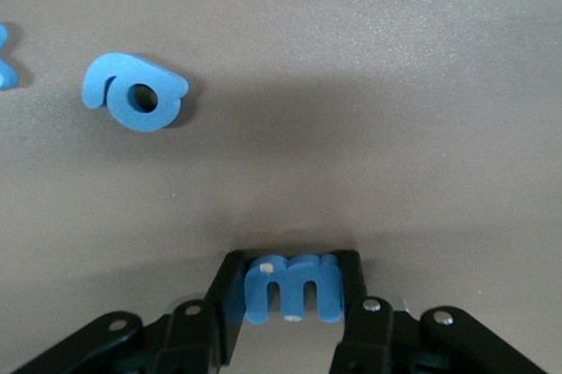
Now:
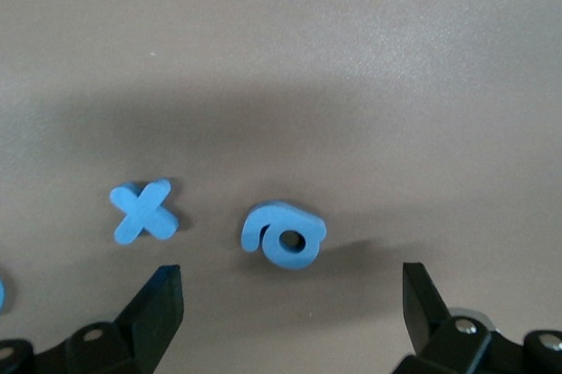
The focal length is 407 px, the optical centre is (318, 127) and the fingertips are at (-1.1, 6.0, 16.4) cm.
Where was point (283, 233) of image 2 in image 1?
[131, 87]
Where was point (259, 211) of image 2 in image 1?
[103, 60]
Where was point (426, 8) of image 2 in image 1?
out of view
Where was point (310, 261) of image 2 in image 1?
[165, 123]
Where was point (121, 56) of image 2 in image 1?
out of view
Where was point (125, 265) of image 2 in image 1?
out of view
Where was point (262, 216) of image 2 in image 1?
[106, 66]
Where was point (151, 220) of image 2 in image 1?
out of view
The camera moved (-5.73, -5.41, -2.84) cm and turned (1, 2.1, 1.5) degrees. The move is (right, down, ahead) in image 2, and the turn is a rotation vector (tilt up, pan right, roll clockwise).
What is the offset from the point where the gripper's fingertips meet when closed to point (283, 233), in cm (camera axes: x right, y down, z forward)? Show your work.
Match in image 1: (131, 87)
Lens distortion: small
Corrected for the turn = (131, 87) rotated by (-1, -2.1, -1.5) degrees = (112, 99)
Parallax in x = 112 - 283 = -171 px
Pixels from centre = 112 - 318 = -206 px
Depth = (focal length * move right - pixels from centre * move ahead) / parallax = (407 * (-5.73) - (-206) * (-2.84)) / (-171) = (-2332.11 - 585.04) / (-171) = -2917.15 / (-171) = 17.1 cm
Right of the camera = (x - centre x) * depth / focal length = (283 - 318) * 17.1 / 407 = -1.5 cm
Down from the camera = (y - centre y) * depth / focal length = (233 - 127) * 17.1 / 407 = 4.5 cm
From the fingertips = (right, down, depth) - fingertips = (-1.5, 4.5, 17.1) - (-1.1, 6.0, 16.4) = (-0.4, -1.5, 0.7) cm
Is that point where the fingertips would close? maybe
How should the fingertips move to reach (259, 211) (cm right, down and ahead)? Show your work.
Match in image 1: (103, 60)
Lens distortion: small
Corrected for the turn = (103, 60) rotated by (-1, -2.1, -1.5) degrees = (83, 72)
Parallax in x = 83 - 259 = -176 px
Pixels from centre = 83 - 318 = -235 px
Depth = (focal length * move right - pixels from centre * move ahead) / parallax = (407 * (-5.73) - (-235) * (-2.84)) / (-176) = (-2332.11 - 667.4) / (-176) = -2999.51 / (-176) = 17.0 cm
Right of the camera = (x - centre x) * depth / focal length = (259 - 318) * 17.0 / 407 = -2.5 cm
Down from the camera = (y - centre y) * depth / focal length = (211 - 127) * 17.0 / 407 = 3.5 cm
From the fingertips = (right, down, depth) - fingertips = (-2.5, 3.5, 17.0) - (-1.1, 6.0, 16.4) = (-1.4, -2.5, 0.6) cm
Is that point where the fingertips would close? no
